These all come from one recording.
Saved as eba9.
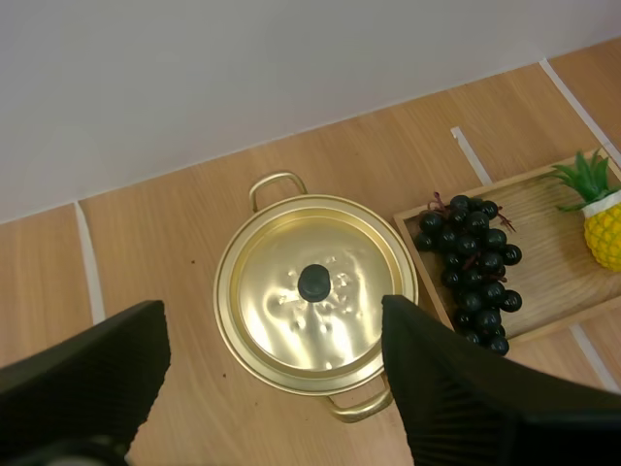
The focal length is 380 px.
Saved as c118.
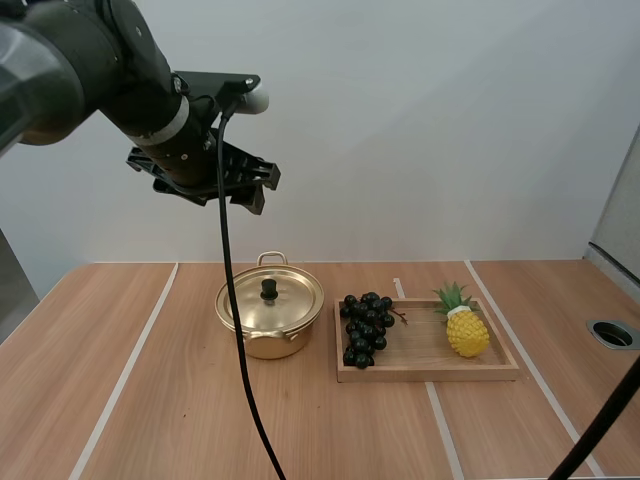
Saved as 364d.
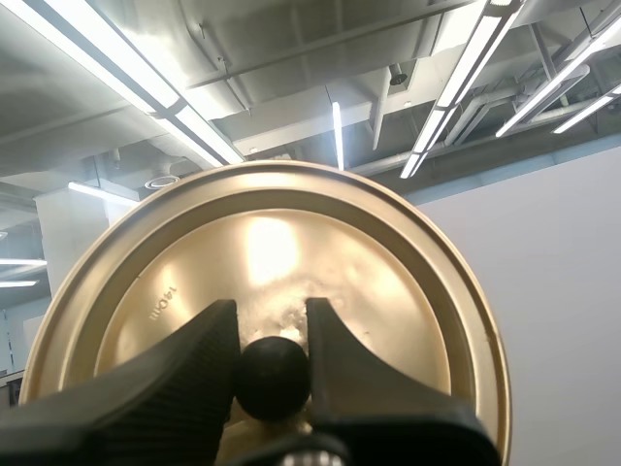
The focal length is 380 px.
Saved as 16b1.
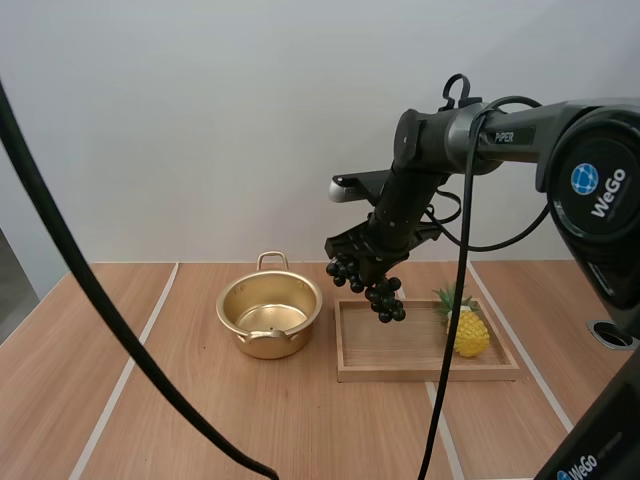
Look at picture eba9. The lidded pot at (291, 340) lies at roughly 0.303 m from the camera.
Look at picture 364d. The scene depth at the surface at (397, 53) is 2.394 m.
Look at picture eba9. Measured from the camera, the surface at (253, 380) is 0.359 m away.
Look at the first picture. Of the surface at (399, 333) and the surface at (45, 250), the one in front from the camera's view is the surface at (399, 333).
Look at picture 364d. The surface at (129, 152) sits 3.223 m from the camera.
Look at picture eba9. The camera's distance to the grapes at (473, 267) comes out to 0.358 m.
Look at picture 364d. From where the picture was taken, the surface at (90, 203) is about 3.732 m away.
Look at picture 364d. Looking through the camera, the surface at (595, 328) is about 0.478 m away.
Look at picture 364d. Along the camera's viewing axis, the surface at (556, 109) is 4.977 m out.
